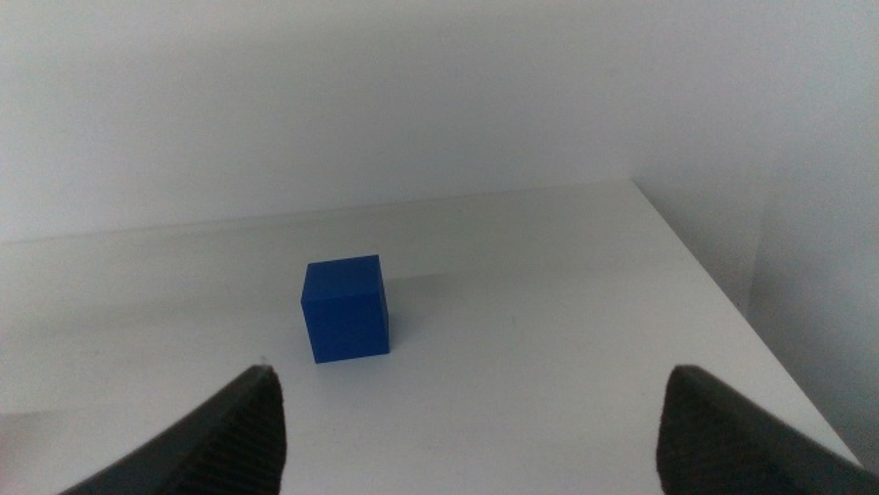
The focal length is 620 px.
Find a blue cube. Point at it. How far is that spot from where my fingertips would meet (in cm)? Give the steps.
Where the fingertips would meet: at (468, 418), depth ≈ 11.9 cm
Blue cube: at (344, 290), depth ≈ 39.6 cm
Forward = object depth - fingertip depth = 39.6 - 11.9 = 27.7 cm
Right of the fingertips ≈ -6.2 cm
Down from the fingertips ≈ -0.6 cm
Straight-line distance = sqrt(forward^2 + right^2 + down^2) = sqrt(27.7^2 + (-6.2)^2 + (-0.6)^2) = 28.4 cm
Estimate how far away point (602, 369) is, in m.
0.388
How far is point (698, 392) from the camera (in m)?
0.103
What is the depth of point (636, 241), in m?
0.531
